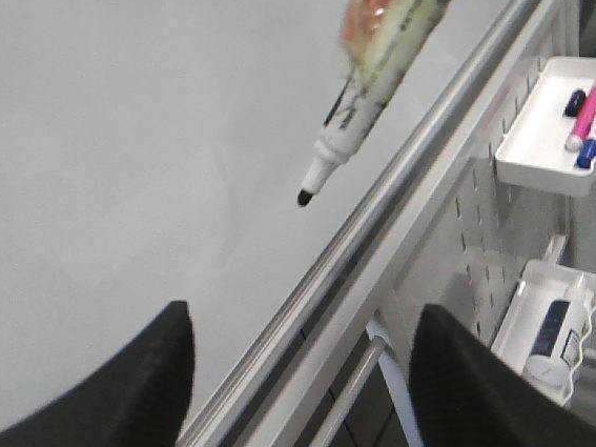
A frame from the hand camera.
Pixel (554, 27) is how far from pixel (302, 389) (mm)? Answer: Roughly 507 mm in a straight line.
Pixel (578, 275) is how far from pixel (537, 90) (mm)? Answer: Roughly 229 mm in a straight line.
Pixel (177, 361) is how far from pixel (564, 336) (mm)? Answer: Roughly 560 mm in a straight line.
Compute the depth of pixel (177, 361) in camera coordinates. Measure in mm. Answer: Somewhere near 101 mm.
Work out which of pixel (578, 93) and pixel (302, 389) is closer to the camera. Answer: Pixel (302, 389) is closer.
